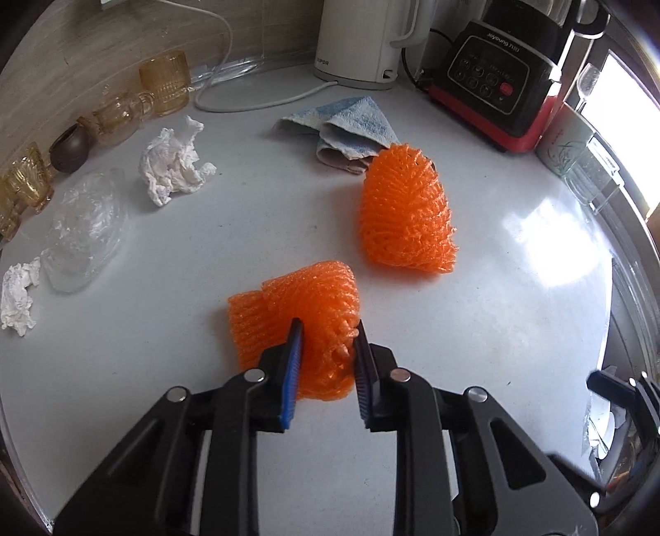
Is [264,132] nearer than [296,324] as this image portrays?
No

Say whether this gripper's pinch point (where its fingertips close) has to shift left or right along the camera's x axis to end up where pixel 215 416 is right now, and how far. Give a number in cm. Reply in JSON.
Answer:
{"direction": "left", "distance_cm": 3.0}

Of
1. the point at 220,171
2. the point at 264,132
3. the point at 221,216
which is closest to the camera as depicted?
the point at 221,216

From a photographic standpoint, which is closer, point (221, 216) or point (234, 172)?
point (221, 216)

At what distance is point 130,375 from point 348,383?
0.142 meters

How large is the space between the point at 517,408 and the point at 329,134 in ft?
0.934

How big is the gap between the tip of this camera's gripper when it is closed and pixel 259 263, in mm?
71

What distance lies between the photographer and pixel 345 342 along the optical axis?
105mm

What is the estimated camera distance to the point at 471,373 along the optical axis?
0.144 m

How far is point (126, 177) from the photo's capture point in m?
0.205

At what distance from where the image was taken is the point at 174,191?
0.190 m

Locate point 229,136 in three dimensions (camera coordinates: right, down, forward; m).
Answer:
(-0.106, -0.147, 0.240)

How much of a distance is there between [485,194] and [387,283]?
176 mm

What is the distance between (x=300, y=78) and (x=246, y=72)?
10.2cm

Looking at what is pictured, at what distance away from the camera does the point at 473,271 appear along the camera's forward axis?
0.183 m

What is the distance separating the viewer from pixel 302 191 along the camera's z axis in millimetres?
205

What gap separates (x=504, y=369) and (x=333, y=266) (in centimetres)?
15.2

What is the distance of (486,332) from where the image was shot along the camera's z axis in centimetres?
15.9

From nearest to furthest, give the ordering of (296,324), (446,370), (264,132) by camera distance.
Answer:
(296,324) → (446,370) → (264,132)

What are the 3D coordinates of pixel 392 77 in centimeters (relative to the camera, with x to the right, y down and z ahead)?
(11.1, -31.5, 32.2)

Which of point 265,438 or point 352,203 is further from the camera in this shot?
point 352,203

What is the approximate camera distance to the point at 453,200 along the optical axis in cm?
22.1

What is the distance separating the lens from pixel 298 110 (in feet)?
0.906

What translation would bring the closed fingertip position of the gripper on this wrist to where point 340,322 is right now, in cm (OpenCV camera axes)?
(0.7, -1.1, -2.2)

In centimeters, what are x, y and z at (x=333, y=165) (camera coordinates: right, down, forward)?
(0.7, -9.5, 22.2)

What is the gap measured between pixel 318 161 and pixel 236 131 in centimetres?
10.9

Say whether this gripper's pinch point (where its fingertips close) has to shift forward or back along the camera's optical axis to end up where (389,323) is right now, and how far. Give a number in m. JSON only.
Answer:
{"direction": "forward", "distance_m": 0.027}
